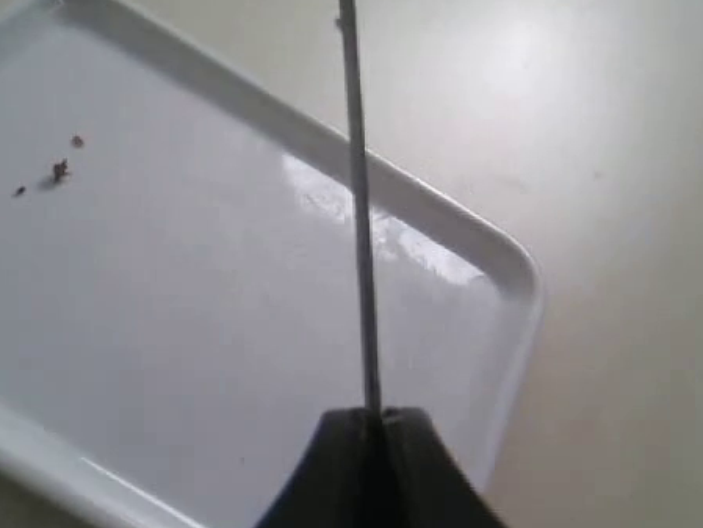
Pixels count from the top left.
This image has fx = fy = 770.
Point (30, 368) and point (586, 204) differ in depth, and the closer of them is point (30, 368).
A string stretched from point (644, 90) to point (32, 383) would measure 38.3 cm.
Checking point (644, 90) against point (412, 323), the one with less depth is point (412, 323).
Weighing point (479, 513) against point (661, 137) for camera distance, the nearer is point (479, 513).
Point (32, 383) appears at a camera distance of 25.2 cm.
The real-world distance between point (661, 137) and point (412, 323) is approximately 22.7 cm.
